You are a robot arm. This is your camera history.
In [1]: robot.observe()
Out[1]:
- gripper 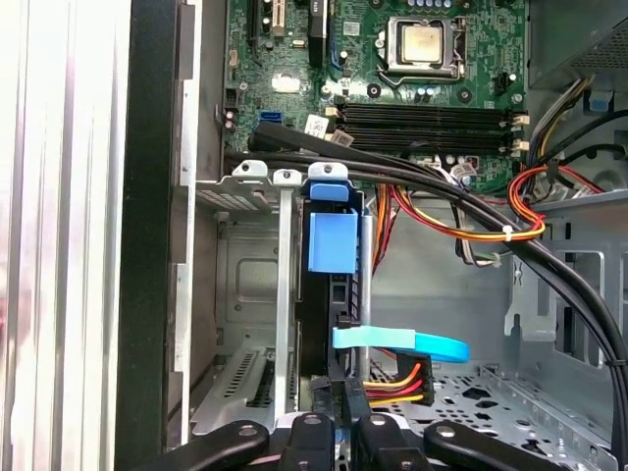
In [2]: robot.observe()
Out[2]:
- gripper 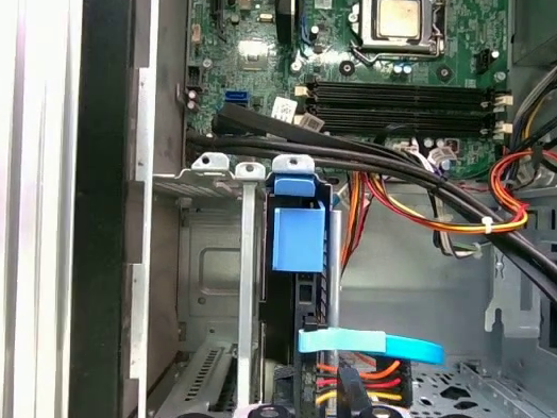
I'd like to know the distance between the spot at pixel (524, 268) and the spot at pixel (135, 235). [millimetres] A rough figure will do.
Approx. 203 millimeters.
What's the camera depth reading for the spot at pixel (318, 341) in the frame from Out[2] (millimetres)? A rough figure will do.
Approx. 164 millimeters.
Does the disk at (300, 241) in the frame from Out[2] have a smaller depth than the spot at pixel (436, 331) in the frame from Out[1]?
Yes.
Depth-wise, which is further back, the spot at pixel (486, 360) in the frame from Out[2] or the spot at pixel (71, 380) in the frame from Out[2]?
The spot at pixel (486, 360) in the frame from Out[2].
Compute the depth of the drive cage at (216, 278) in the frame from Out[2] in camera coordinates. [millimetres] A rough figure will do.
Approx. 325 millimeters.
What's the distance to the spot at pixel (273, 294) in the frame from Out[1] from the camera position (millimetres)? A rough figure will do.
Approx. 322 millimeters.
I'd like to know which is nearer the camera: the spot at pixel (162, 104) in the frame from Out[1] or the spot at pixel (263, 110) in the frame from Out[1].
The spot at pixel (162, 104) in the frame from Out[1].
